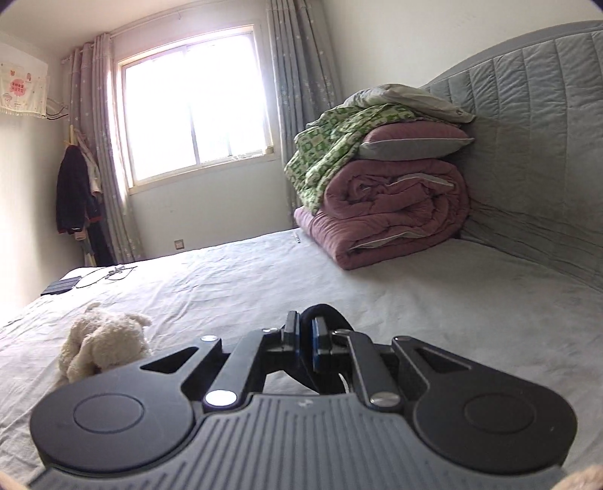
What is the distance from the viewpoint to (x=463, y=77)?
2.553 feet

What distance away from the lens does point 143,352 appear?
0.448m

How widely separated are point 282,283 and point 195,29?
8.499 feet

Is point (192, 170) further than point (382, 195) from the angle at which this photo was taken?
Yes

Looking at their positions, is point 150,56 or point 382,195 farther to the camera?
point 150,56

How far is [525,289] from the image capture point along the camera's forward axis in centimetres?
45.6

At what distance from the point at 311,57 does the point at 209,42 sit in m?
1.034

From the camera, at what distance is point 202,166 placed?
2.294 metres

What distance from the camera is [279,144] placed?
224.8cm

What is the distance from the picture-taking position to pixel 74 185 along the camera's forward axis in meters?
1.717

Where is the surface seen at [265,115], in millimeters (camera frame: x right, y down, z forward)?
(-340, -1196, 2284)

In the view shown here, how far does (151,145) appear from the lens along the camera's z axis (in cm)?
221.5

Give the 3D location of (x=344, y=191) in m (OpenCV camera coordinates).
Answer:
(0.121, -0.174, 0.811)

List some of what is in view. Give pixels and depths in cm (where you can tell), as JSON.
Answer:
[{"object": "window", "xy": [192, 106]}, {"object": "grey padded headboard", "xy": [528, 132], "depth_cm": 54.5}]

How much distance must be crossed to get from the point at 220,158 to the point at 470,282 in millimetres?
2322

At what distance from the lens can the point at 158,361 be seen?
69 mm

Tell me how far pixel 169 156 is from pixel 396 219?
2245 mm

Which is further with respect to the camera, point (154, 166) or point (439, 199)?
point (154, 166)
